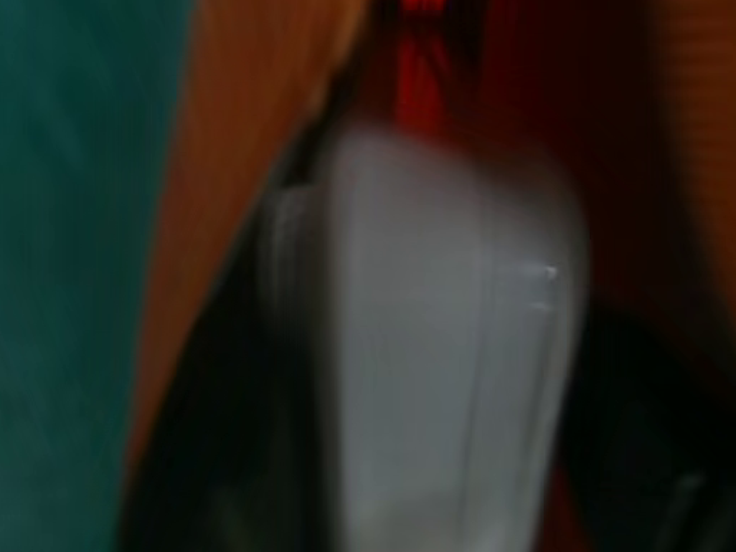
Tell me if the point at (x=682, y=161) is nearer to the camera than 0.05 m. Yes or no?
No.
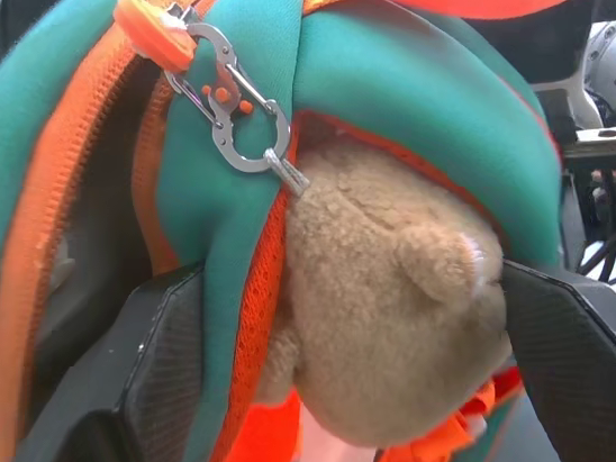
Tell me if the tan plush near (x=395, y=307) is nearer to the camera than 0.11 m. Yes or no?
Yes.
